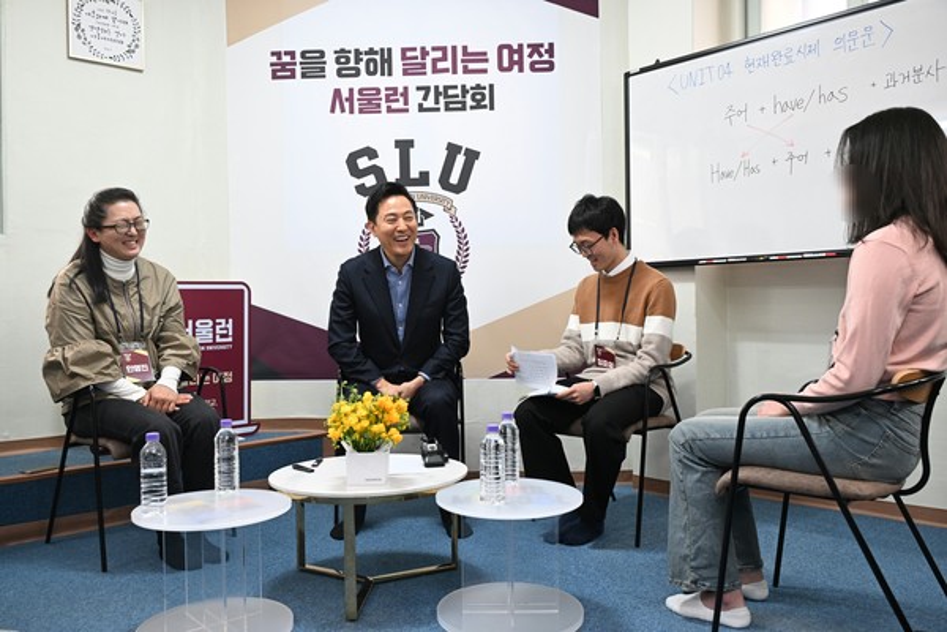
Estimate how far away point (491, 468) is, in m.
2.06
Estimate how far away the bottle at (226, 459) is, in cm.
220.0
